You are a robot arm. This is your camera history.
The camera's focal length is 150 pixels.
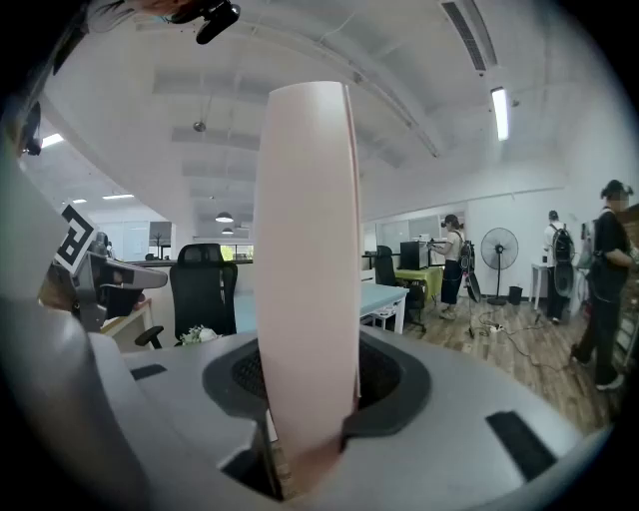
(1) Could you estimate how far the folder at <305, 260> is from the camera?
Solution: 7cm
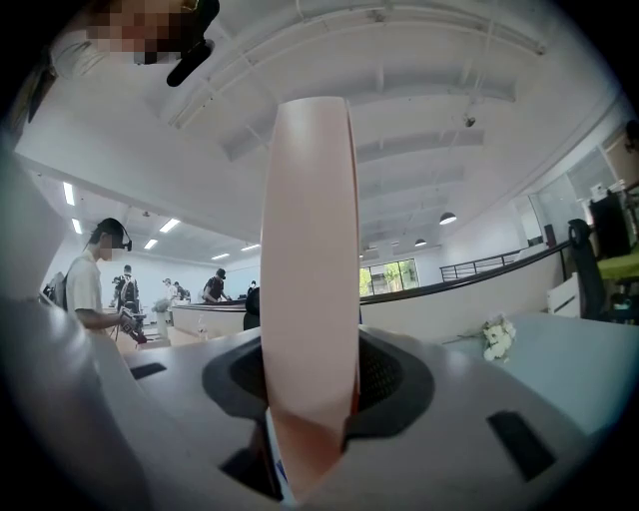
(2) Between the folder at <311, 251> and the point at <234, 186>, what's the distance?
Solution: 341cm
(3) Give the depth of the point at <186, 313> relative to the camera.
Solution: 114cm
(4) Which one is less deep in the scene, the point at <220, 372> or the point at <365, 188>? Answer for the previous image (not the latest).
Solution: the point at <220, 372>
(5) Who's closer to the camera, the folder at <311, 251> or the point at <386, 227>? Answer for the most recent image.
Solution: the folder at <311, 251>
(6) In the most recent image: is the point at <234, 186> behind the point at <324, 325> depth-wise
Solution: yes
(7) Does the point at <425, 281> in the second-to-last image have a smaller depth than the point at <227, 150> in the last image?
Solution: yes
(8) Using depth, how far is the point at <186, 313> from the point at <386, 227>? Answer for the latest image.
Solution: 599cm
